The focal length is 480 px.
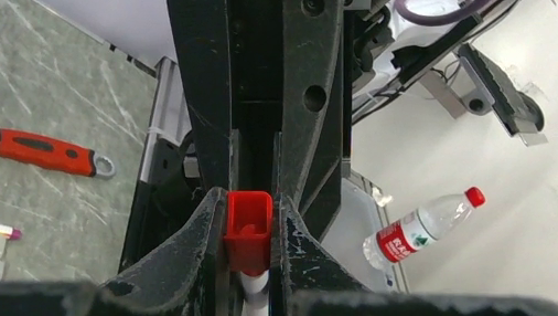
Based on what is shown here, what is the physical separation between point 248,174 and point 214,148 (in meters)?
0.018

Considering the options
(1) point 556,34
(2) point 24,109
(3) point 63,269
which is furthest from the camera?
(1) point 556,34

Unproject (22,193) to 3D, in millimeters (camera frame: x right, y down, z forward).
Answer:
(-250, 35, 459)

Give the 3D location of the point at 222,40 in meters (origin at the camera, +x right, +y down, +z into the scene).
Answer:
(-0.021, -0.043, 0.172)

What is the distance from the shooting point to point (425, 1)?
45.1 cm

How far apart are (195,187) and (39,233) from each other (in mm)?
166

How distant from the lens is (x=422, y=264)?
142.6cm

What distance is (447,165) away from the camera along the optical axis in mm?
1176

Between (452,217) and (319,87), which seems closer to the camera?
(319,87)

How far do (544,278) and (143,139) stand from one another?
1474 millimetres

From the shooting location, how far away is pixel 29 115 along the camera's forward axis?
1.699 feet

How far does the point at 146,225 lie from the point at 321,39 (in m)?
0.420

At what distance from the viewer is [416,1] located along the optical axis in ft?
1.447

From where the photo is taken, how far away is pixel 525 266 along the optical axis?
4.969 feet

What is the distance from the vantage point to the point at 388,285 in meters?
0.887

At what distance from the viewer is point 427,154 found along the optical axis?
3.734ft

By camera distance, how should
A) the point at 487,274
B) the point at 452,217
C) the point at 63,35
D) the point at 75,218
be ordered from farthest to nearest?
the point at 487,274
the point at 452,217
the point at 63,35
the point at 75,218

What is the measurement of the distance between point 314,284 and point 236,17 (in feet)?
0.415

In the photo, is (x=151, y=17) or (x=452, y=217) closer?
(x=151, y=17)

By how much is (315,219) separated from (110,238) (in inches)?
14.63

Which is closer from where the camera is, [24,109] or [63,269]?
[63,269]

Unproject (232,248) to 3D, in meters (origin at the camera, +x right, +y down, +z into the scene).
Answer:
(-0.009, 0.018, 0.097)

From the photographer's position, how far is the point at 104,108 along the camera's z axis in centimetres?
60.8
